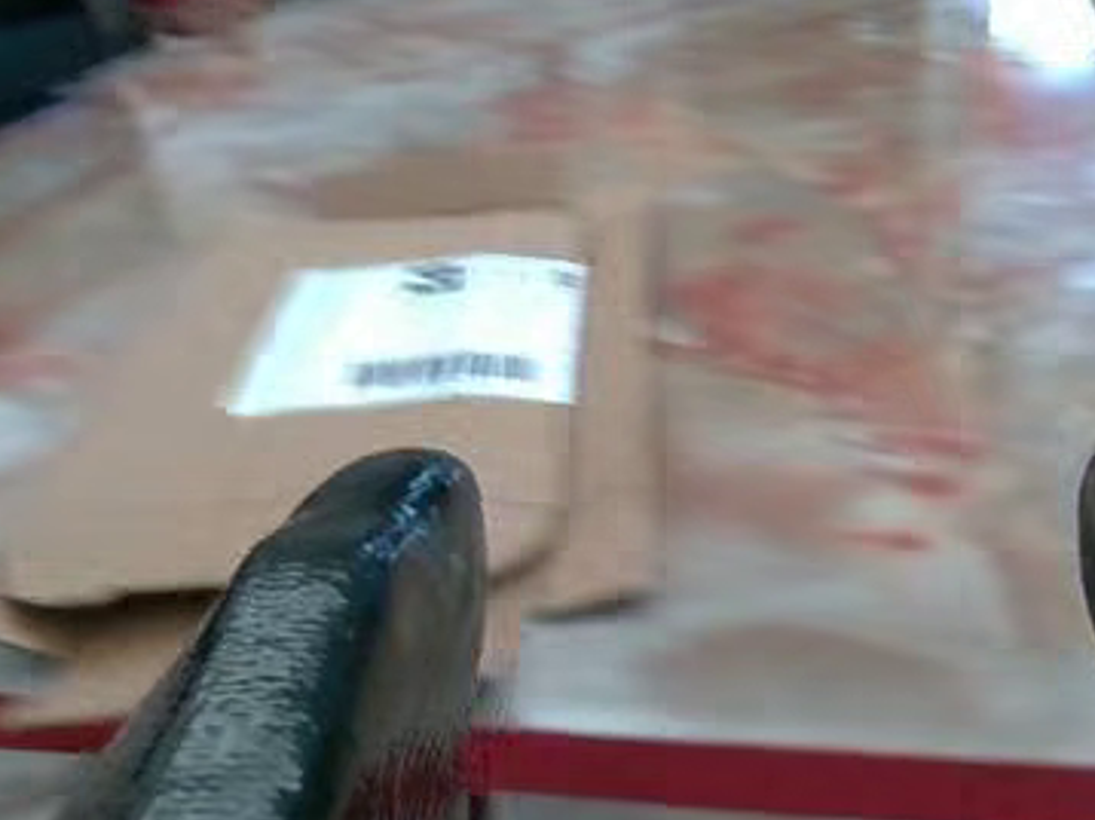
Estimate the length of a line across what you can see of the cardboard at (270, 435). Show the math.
True span: about 15.7 cm
Opposite edges: (57, 459), (653, 393)
Apparent span = sqrt((653 - 57)^2 + (459 - 393)^2) = 600 px
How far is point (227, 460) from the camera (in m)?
0.307
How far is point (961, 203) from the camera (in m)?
0.403
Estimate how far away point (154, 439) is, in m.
0.324
